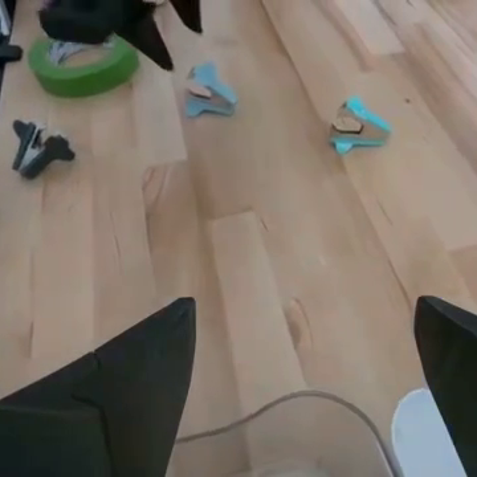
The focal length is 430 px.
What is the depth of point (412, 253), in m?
0.343
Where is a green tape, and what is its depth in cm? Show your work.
Pixel: (68, 81)
Endpoints: (31, 68), (137, 66)
Apparent size = √((137 − 31)² + (68 − 66)²) = 106 px
Real size ≈ 11.5 cm
Depth = focal length × real size ÷ apparent size = 430 × 11.5 ÷ 106 = 46.7 cm
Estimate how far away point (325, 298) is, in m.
0.325
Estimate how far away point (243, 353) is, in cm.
30.3
